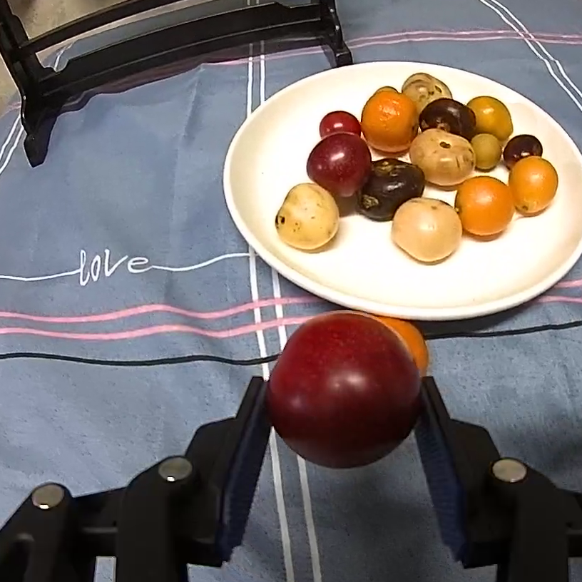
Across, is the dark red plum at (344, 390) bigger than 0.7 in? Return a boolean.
True

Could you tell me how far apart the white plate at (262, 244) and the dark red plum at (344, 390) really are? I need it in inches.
Roughly 6.4 in.

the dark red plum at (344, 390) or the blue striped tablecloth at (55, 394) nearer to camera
the dark red plum

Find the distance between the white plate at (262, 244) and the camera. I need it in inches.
9.8 in.

